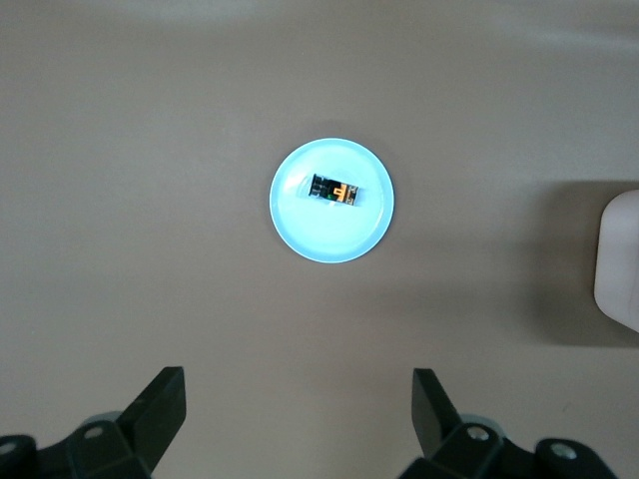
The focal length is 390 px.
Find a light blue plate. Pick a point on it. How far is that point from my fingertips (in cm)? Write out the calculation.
Where the fingertips would meet: at (298, 390), depth ≈ 16.4 cm
Light blue plate: at (329, 232), depth ≈ 59.5 cm
Ahead = object depth - fingertip depth = 59.5 - 16.4 = 43.1 cm
Right of the fingertips ≈ 2.1 cm
Down from the fingertips ≈ -8.0 cm
Straight-line distance = √(ahead² + right² + down²) = √(43.1² + 2.1² + (-8.0)²) = 43.9 cm
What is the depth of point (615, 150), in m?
0.572
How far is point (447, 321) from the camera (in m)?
0.612
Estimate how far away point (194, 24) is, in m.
0.575
